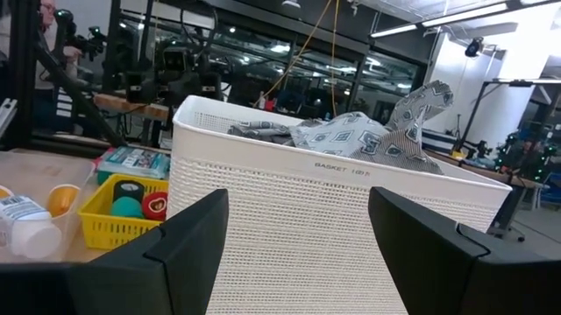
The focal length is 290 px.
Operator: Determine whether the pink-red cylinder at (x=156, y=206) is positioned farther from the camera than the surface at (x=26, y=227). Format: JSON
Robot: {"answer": true}
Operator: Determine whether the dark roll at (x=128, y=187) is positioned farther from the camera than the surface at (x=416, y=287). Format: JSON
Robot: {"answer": true}
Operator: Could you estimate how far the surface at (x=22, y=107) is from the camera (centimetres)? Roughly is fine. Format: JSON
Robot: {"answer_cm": 62}
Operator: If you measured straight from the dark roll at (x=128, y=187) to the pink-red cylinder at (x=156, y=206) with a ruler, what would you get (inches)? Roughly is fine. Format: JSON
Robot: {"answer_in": 3}
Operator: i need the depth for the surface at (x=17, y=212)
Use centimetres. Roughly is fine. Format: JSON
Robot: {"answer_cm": 33}
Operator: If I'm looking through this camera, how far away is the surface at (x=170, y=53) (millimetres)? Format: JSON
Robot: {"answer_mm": 567}
